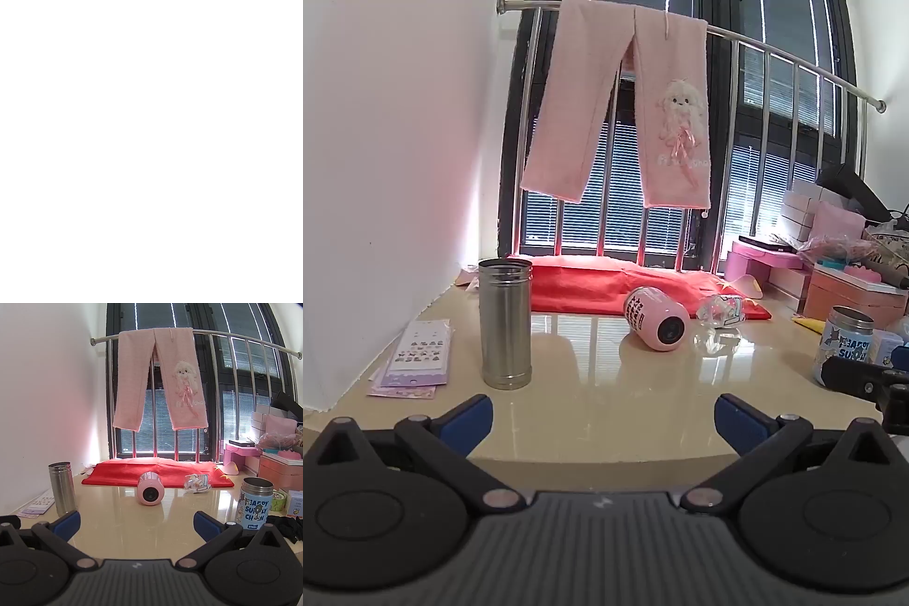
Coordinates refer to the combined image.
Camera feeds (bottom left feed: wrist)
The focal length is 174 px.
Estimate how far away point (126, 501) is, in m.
0.54
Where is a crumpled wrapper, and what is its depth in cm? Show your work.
Location: (197, 484)
Endpoints: (184, 483), (209, 483)
Size in pixels = 209 − 184 = 25 px
True size ≈ 8.6 cm
Depth = focal length × true size ÷ size in pixels = 174 × 8.6 ÷ 25 = 59.9 cm
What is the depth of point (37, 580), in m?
0.04
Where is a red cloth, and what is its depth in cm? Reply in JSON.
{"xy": [176, 471], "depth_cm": 78.0}
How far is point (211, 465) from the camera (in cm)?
91.7
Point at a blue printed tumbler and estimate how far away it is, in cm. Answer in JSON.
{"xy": [254, 503], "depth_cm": 29.1}
